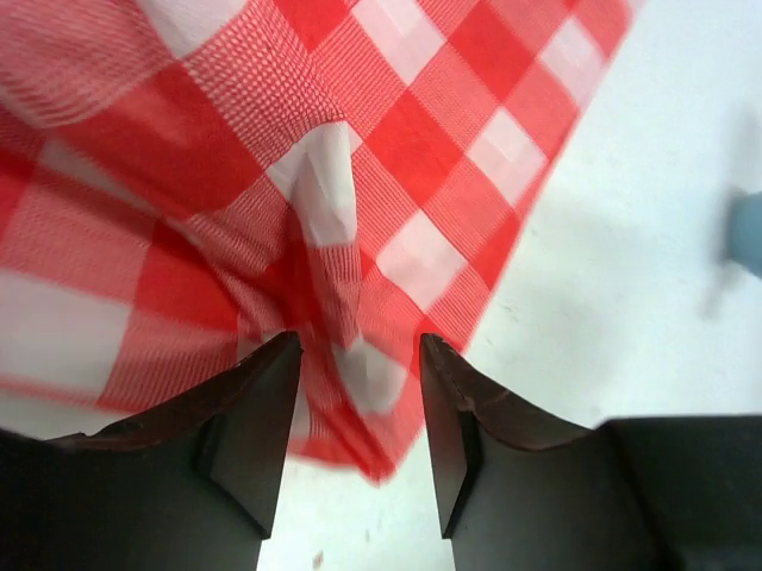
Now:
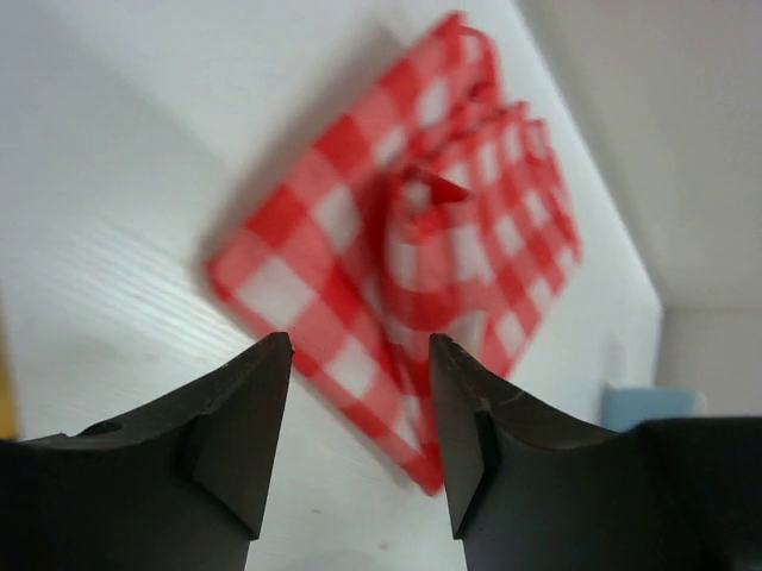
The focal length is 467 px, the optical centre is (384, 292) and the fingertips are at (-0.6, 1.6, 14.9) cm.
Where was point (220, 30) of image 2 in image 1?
out of view
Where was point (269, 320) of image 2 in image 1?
out of view
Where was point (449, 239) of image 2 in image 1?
out of view
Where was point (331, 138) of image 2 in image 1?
out of view
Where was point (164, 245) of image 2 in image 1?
out of view
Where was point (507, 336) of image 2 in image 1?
[502, 163]
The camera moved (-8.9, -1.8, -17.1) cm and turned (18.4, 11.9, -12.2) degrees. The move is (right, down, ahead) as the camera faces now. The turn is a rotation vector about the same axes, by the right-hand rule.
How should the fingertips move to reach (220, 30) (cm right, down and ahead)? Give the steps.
Same point in image 1: out of view, so can't triangulate
Estimated depth ≈ 23.1 cm
Right of the camera ≈ -8.2 cm
Down from the camera ≈ -13.1 cm
Offset = (right, down, depth) − fingertips = (-8.2, -13.1, 23.1) − (-0.6, 1.6, 14.9) = (-7.6, -14.7, 8.2) cm
Between the fingers? no
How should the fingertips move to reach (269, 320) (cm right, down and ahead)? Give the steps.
Same point in image 1: out of view, so can't triangulate
Estimated depth ≈ 22.3 cm
Right of the camera = (x − centre x) × depth ÷ focal length = (269 − 384) × 22.3 ÷ 467 = -5.5 cm
Down from the camera = (y − centre y) × depth ÷ focal length = (320 − 292) × 22.3 ÷ 467 = 1.3 cm
Offset = (right, down, depth) − fingertips = (-5.5, 1.3, 22.3) − (-0.6, 1.6, 14.9) = (-4.9, -0.3, 7.4) cm
Between the fingers? no
